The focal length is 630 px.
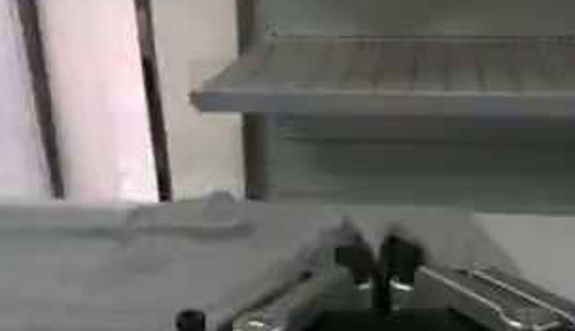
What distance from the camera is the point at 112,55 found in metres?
1.749

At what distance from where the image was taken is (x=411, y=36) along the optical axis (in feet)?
4.260

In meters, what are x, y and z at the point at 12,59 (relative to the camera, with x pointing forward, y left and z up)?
(1.848, 0.770, 0.302)

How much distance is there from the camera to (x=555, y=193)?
131.5 cm

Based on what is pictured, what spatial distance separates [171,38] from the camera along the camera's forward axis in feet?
5.223

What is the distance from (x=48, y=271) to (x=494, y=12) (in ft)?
3.521

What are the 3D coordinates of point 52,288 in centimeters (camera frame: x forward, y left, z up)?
(40.5, 14.2, -7.4)

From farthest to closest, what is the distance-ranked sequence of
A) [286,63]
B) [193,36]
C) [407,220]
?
1. [193,36]
2. [286,63]
3. [407,220]

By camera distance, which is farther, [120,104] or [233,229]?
[120,104]

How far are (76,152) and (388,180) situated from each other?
96.7 cm

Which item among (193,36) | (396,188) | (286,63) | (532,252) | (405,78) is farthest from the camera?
(193,36)

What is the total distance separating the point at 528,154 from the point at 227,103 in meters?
0.674

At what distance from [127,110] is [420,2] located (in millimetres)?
905

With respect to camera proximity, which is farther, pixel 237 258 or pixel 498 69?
pixel 498 69

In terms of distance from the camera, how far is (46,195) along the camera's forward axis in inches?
77.23

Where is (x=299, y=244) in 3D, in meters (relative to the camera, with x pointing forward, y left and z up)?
(0.428, -0.010, -0.053)

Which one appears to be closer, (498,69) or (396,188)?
(498,69)

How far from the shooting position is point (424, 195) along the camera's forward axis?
139.3 centimetres

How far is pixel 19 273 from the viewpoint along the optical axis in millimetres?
423

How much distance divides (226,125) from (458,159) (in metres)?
0.533

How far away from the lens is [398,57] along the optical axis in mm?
1146

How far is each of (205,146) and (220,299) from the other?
1.150 metres

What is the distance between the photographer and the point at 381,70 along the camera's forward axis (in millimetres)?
1075
